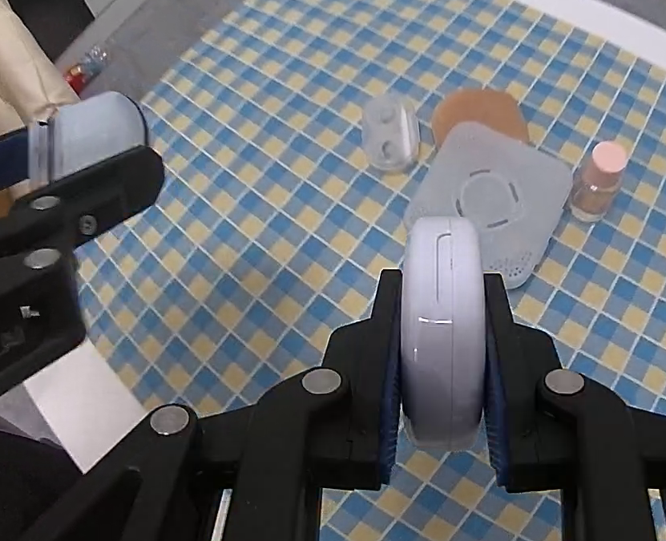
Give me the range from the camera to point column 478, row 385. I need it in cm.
9.7
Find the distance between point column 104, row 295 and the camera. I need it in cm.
33.9
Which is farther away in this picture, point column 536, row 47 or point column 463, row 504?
point column 536, row 47
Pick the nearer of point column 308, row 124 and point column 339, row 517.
point column 339, row 517
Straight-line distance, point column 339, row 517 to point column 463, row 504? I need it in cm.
6.9
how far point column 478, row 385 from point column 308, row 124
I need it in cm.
28.7
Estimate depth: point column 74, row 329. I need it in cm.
8.9
